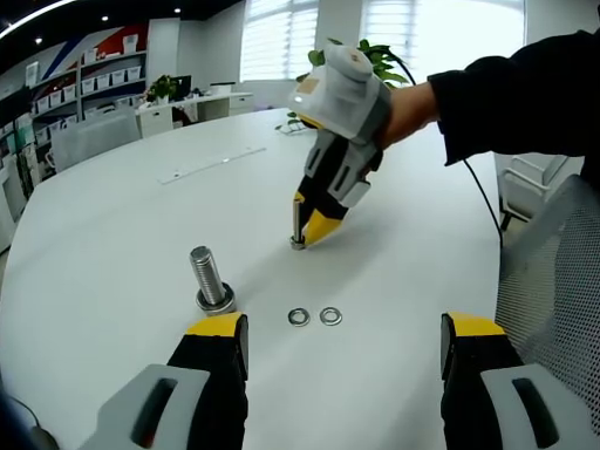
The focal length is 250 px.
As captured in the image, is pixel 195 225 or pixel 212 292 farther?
pixel 195 225

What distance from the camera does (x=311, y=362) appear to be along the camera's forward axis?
175mm

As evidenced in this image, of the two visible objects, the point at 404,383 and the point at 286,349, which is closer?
the point at 404,383

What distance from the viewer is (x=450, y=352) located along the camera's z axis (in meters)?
0.08

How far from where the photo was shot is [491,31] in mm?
1273

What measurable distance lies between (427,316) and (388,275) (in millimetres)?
66

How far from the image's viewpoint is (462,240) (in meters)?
0.30

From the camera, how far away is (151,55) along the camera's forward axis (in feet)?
11.79

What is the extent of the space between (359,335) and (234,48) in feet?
16.52

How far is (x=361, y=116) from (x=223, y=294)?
7.63 inches

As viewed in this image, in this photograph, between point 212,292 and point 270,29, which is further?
point 270,29

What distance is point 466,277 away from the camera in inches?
9.47

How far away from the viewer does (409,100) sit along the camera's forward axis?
8.01 inches

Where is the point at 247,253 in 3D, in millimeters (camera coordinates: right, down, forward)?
(-62, 34, 289)

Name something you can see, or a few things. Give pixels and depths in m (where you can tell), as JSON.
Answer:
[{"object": "big bolt", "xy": [209, 278], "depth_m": 0.191}, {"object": "white table", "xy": [101, 274]}]

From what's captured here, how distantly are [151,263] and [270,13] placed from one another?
4.37 metres

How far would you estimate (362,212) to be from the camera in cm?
36.9

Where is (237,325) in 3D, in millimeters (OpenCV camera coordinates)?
(-29, 44, 101)
